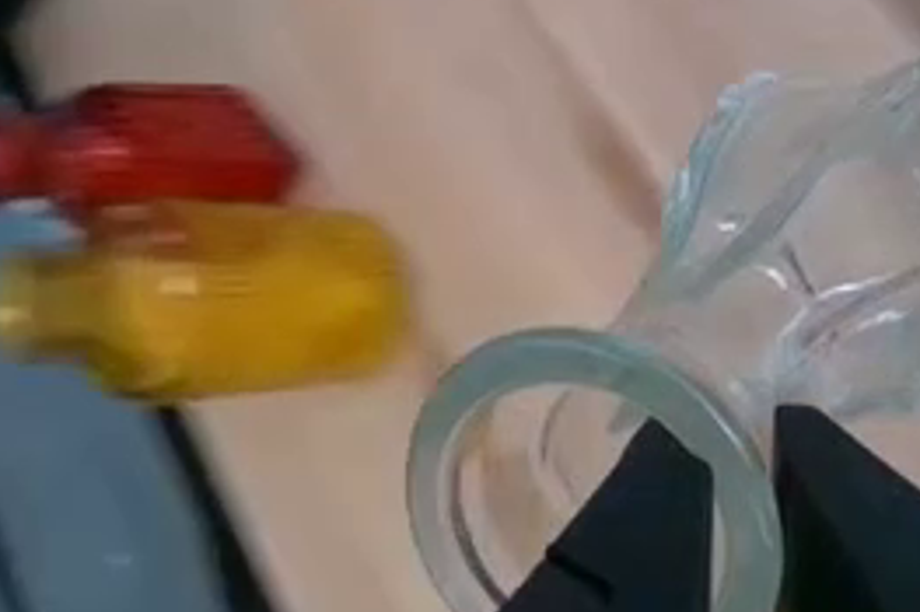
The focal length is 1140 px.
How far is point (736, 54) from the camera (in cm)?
34.0
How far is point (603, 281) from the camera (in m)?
0.364
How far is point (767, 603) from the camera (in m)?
0.094
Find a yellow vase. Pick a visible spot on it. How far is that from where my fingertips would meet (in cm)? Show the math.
Where the fingertips would meet: at (741, 461), depth ≈ 10.9 cm
Yellow vase: at (222, 299), depth ≈ 34.3 cm
Forward = object depth − fingertip depth = 34.3 − 10.9 = 23.4 cm
Right of the fingertips ≈ -13.4 cm
Down from the fingertips ≈ -0.9 cm
Distance = √(forward² + right² + down²) = √(23.4² + (-13.4)² + (-0.9)²) = 27.0 cm
